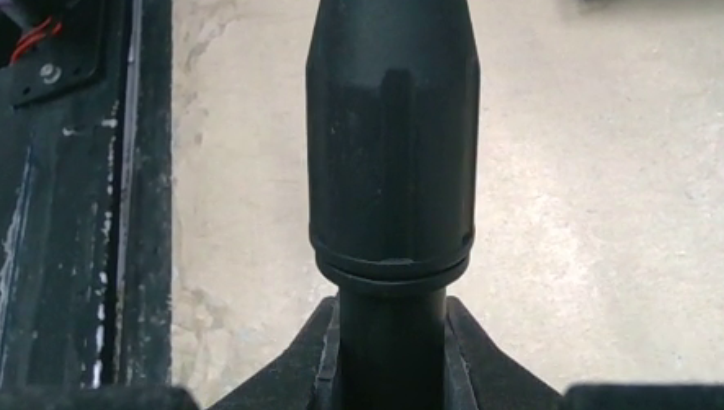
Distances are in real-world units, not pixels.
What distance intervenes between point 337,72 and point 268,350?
27.3 centimetres

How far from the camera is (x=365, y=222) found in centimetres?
9.7

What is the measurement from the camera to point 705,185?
30.2cm

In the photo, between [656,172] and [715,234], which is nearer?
[715,234]

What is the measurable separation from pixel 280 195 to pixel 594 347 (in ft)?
0.593

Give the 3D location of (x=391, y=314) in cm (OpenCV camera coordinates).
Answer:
(0.4, 1.5, 10.3)

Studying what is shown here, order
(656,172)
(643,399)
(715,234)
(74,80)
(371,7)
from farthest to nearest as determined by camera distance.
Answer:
1. (74,80)
2. (656,172)
3. (715,234)
4. (371,7)
5. (643,399)

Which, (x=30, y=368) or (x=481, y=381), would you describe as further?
(x=30, y=368)

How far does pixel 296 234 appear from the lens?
0.372 meters

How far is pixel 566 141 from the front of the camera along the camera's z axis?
337mm

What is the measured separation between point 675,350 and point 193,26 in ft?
1.190

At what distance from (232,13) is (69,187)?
0.499ft

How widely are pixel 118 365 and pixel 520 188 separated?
0.223m

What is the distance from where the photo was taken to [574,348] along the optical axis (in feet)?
0.962

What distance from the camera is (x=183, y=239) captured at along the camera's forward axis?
39.9cm

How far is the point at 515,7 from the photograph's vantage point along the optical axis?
387mm

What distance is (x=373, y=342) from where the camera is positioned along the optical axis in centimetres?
10.5

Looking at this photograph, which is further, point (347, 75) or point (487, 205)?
point (487, 205)

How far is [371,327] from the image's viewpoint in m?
0.104

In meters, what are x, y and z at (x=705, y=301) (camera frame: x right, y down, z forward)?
(0.138, 0.039, 0.281)

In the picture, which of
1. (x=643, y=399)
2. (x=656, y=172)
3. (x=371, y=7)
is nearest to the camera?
(x=643, y=399)

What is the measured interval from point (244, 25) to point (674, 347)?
32.5 cm

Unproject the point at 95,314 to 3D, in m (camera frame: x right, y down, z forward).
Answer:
(-0.141, 0.057, 0.392)
